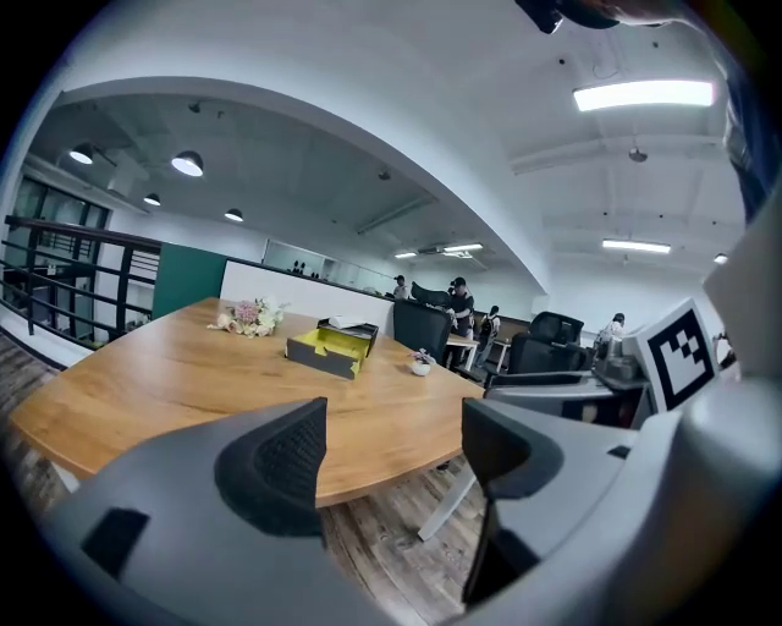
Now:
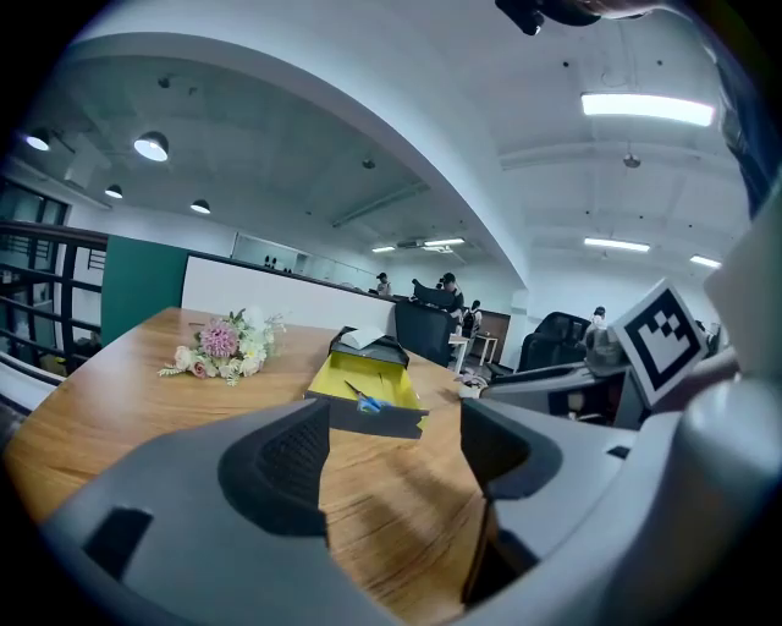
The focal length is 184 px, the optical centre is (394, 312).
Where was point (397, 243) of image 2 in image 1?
[418, 250]
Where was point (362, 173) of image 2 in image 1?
[379, 184]
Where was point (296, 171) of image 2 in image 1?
[321, 183]
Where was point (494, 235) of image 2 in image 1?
[505, 240]
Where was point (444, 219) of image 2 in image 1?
[460, 226]
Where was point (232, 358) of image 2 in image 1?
[252, 323]
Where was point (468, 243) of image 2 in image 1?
[487, 249]
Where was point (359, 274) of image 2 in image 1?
[383, 279]
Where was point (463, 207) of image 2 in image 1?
[470, 214]
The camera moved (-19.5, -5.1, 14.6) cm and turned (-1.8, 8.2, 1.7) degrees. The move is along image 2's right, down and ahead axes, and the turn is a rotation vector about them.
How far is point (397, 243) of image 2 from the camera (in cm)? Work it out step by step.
Same point in image 1: (418, 250)
Lens distortion: small
Corrected for the turn = (418, 250) rotated by (1.8, -8.2, -1.7) degrees = (390, 244)
Disparity in x = 390 - 397 = -7 px, too small to triangulate
Estimated depth ~ 524.6 cm
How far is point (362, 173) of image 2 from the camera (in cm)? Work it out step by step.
Same point in image 1: (379, 184)
Lens distortion: too large to triangulate
Estimated depth ~ 297.3 cm
